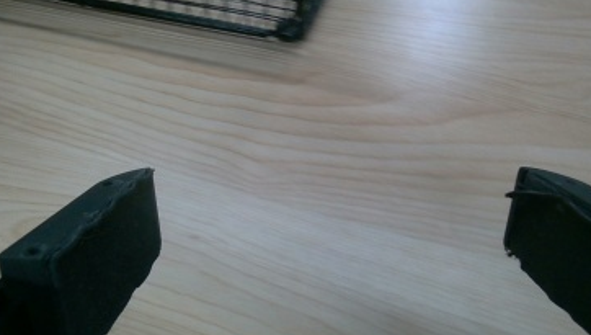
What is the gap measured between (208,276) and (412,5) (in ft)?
0.690

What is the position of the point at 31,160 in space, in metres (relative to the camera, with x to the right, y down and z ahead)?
(-0.135, -0.003, 0.182)

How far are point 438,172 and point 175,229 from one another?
0.406ft

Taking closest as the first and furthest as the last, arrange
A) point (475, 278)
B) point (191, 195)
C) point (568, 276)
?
point (568, 276), point (475, 278), point (191, 195)

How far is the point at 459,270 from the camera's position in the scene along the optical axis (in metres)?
0.143

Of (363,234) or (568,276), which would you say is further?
(363,234)

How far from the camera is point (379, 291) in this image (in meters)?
0.140

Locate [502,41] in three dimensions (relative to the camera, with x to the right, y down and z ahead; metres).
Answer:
(0.127, -0.077, 0.212)

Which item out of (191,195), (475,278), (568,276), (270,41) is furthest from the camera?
(270,41)

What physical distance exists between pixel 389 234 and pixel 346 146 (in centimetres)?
4.9

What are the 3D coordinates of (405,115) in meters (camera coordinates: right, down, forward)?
(0.058, -0.028, 0.186)

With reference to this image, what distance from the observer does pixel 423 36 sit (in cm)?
21.7

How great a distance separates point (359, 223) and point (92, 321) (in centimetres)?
11.2

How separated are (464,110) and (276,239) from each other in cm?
12.0

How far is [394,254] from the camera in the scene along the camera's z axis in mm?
148

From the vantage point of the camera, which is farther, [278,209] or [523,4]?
[523,4]

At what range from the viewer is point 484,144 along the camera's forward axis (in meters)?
0.174

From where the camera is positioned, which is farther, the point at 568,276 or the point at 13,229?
the point at 13,229

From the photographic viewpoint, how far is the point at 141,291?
0.475ft

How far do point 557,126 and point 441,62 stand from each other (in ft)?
0.225

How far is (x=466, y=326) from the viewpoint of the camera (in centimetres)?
13.3

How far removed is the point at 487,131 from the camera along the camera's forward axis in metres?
0.178

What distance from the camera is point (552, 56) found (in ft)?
0.667
